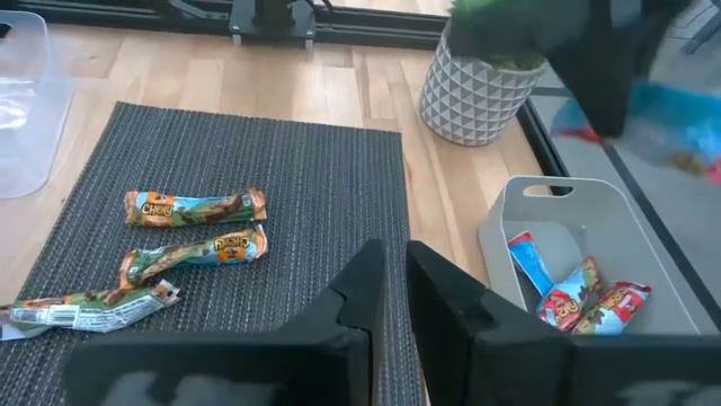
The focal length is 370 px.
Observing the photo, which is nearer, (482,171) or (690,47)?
(482,171)

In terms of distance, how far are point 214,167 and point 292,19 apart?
0.918 feet

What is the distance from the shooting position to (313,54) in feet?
1.840

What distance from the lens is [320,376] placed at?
1.38 inches

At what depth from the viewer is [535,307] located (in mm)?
364

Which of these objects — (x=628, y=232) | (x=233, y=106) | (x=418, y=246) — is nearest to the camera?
(x=418, y=246)

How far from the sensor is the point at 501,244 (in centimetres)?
36.5

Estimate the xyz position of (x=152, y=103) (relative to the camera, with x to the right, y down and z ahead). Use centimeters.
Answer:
(-26.0, -12.5, 45.9)

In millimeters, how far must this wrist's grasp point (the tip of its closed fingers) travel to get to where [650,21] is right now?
189

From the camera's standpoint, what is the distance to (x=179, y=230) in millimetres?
372

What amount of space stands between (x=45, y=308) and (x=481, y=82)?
1.519 ft

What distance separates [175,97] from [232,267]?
254mm

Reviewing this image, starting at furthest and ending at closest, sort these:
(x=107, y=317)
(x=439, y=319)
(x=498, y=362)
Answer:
1. (x=107, y=317)
2. (x=439, y=319)
3. (x=498, y=362)

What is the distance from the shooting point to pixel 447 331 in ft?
0.236

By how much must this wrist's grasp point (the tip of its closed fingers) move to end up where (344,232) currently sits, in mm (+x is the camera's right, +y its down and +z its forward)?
(-26, 15, 292)

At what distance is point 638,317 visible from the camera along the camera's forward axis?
0.351 m

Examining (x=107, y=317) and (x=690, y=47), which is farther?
(x=690, y=47)

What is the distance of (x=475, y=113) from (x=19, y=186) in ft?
1.631

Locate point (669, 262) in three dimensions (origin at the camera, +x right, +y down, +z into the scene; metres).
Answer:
(1.340, 0.260, 1.555)

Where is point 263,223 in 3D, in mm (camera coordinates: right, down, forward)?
(-102, 24, 392)

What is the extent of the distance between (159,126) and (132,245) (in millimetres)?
158

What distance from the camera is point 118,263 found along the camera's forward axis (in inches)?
13.65

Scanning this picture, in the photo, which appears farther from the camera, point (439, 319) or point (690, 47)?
point (690, 47)

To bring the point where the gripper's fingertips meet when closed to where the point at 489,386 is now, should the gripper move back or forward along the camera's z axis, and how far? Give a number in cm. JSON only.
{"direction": "back", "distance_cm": 5.4}

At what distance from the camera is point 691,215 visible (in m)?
1.720

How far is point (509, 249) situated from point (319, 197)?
0.217m

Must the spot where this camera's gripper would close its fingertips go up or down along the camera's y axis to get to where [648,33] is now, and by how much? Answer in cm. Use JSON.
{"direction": "up", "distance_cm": 10.6}
